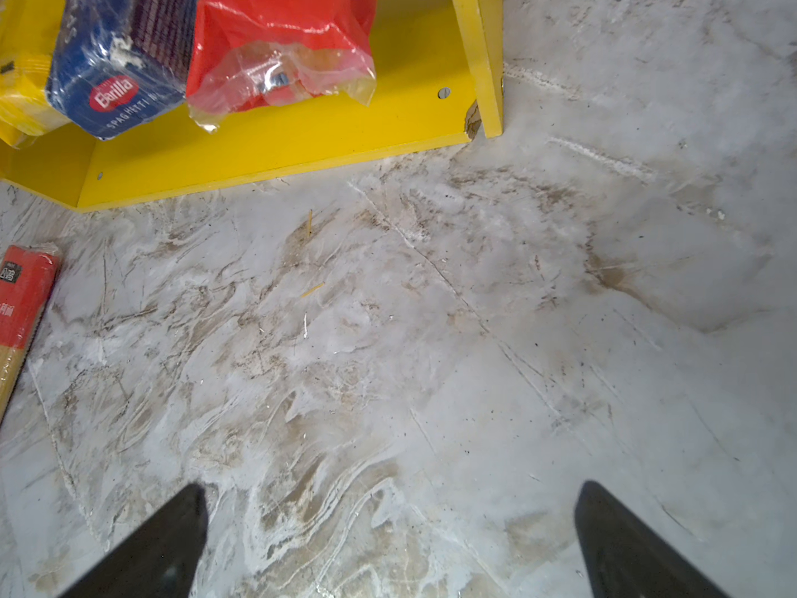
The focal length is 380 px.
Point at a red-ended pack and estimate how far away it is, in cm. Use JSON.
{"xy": [283, 10], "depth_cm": 12.5}
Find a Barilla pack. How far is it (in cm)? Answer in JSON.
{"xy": [123, 50], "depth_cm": 15.4}
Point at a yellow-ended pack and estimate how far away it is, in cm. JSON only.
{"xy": [11, 66], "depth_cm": 19.4}
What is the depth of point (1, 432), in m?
0.422
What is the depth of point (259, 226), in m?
0.346
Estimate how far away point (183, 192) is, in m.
0.397
